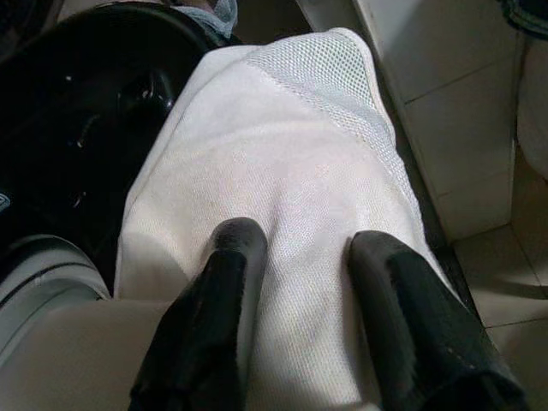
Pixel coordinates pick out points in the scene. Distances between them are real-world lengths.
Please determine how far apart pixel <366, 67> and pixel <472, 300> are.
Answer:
about 78 cm
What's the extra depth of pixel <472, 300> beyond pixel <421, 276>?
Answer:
about 73 cm
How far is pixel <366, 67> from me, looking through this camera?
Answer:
about 19 cm
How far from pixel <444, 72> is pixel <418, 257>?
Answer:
about 38 cm
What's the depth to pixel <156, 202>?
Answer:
about 13 cm
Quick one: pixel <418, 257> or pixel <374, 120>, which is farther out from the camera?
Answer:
pixel <374, 120>
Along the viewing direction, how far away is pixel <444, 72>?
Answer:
about 38 cm
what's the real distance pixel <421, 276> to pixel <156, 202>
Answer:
about 10 cm
